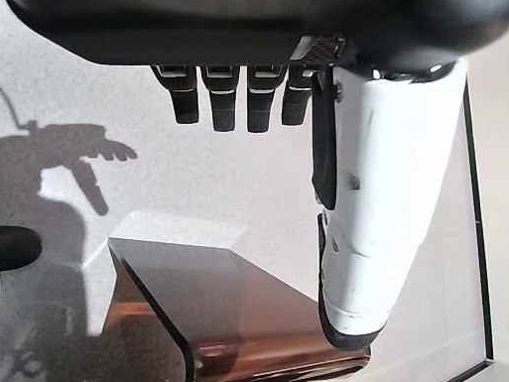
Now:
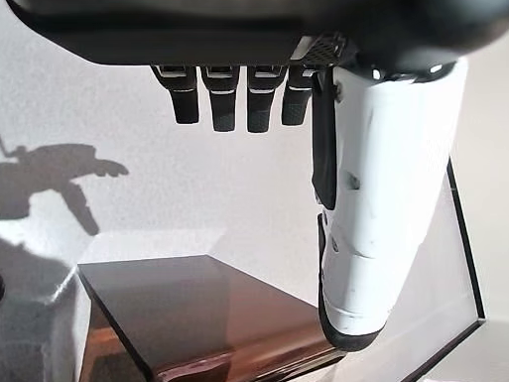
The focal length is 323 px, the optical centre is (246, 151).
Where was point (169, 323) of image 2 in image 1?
[200, 305]
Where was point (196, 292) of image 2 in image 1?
[222, 281]
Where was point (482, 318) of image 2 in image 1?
[490, 358]
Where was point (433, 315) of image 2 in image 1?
[440, 346]
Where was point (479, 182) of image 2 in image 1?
[507, 219]
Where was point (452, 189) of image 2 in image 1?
[477, 221]
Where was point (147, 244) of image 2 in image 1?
[174, 229]
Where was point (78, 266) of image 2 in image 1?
[109, 239]
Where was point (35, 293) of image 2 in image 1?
[68, 258]
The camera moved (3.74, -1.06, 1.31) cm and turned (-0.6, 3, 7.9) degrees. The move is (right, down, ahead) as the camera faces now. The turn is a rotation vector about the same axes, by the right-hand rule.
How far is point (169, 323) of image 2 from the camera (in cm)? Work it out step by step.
Match in image 1: (200, 305)
Lens distortion: small
With the camera's turn undone = (200, 305) rotated by (0.6, -3, -7.9) degrees = (204, 308)
Shift in x = 204 - 169 = 35 px
Pixels from centre = 204 - 246 = -42 px
Depth = (focal length × move right - pixels from centre × move ahead) / shift = (323 × 3.74 - (-42) × 1.31) / 35 = (1208.02 - (-55.02)) / 35 = 1263.04 / 35 = 36.1 cm
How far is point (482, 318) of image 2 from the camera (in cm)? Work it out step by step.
Match in image 1: (490, 358)
Lens distortion: small
With the camera's turn undone = (490, 358) rotated by (0.6, -3, -7.9) degrees = (487, 313)
Shift in x = 487 - 482 = 5 px, too small to triangulate
Depth ≈ 145.8 cm
